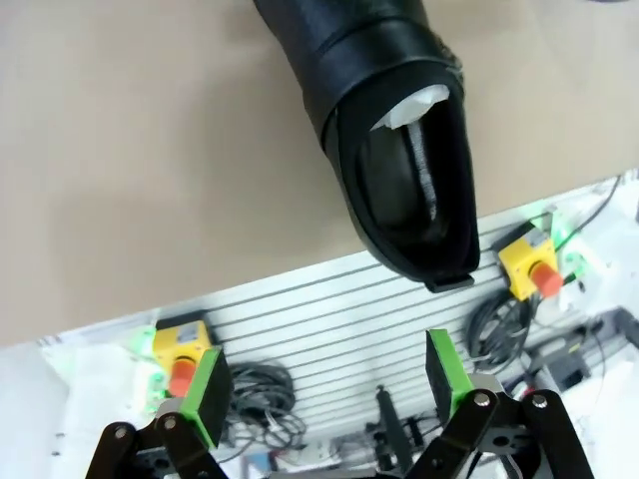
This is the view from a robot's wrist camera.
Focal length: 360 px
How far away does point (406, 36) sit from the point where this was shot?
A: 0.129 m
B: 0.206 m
A
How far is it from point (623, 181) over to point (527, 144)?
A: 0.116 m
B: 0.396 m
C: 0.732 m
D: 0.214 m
B
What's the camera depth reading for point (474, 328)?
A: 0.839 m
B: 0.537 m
B
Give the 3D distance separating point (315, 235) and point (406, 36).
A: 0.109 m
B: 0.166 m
B
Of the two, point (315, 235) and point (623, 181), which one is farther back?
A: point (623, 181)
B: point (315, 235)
A
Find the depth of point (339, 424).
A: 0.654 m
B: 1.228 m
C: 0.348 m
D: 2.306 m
A
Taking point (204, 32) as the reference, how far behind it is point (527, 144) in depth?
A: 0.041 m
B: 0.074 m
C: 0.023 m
B
